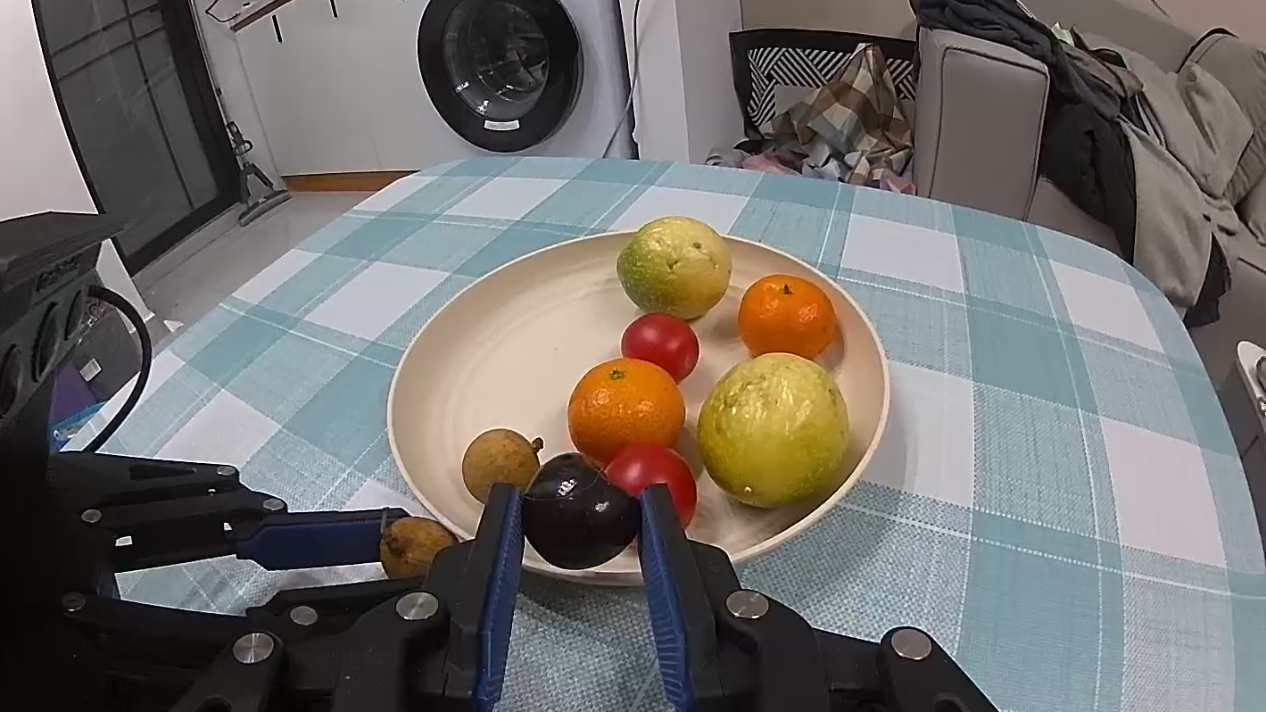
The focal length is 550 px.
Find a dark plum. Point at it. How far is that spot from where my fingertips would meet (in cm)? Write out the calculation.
Where the fingertips would meet: at (582, 520), depth: about 12.9 cm
Dark plum: at (580, 525), depth: about 11.3 cm
Forward = object depth - fingertip depth = 11.3 - 12.9 = -1.6 cm
Right of the fingertips: about -0.1 cm
Down from the fingertips: about -0.4 cm
Distance = sqrt(forward^2 + right^2 + down^2) = sqrt((-1.6)^2 + (-0.1)^2 + (-0.4)^2) = 1.7 cm
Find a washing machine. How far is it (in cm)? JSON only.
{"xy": [504, 56], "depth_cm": 135.0}
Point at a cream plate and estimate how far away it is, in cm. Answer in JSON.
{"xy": [500, 360], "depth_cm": 25.6}
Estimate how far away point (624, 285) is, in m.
0.247
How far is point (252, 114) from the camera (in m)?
1.898
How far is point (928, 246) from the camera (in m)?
0.287
